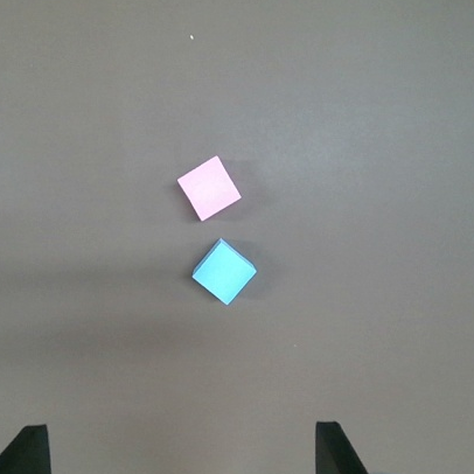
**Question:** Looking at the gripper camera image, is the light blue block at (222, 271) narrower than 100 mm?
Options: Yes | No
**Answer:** Yes

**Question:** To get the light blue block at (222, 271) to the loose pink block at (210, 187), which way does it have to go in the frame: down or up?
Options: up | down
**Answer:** up

